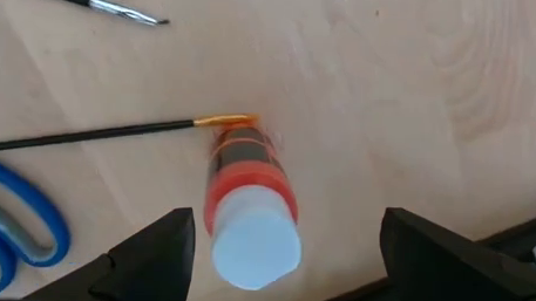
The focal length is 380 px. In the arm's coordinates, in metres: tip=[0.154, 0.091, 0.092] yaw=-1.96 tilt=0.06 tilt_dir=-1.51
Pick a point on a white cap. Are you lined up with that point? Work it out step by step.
White cap: pixel (255, 216)
Spot straight below the gripper: (281, 211)
Error right in the image ≈ -0.008 m
Error up in the image ≈ 0.001 m
Image right, in the arm's axes = (cos(yaw), sin(yaw)) = (cos(-1.96), sin(-1.96)) = (-0.379, -0.925)
Image up, in the arm's axes = (-sin(yaw), cos(yaw)) = (0.925, -0.379)
Move = error right × image right + error up × image up = -0.008 × (-0.379, -0.925) + 0.001 × (0.925, -0.379) = (0.004, 0.007) m
Target = tip + move = (0.154, 0.091) + (0.004, 0.007) = (0.158, 0.098) m
Length of the move = √(0.004² + 0.007²) = 0.008 m
Lined up (within 0.02 m)? 0.008 < 0.02, so yes
